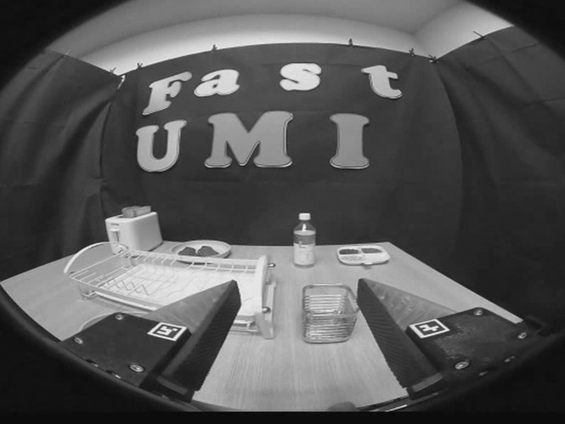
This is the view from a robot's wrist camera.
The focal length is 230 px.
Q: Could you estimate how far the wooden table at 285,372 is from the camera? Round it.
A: ~22 centimeters.
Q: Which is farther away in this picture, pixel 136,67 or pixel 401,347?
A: Pixel 136,67.
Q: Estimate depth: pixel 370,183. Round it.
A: ~82 centimeters.
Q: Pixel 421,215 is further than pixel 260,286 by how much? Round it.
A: ~50 centimeters.
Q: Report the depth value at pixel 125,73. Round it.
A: ~86 centimeters.
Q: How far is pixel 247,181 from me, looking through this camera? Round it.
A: ~86 centimeters.
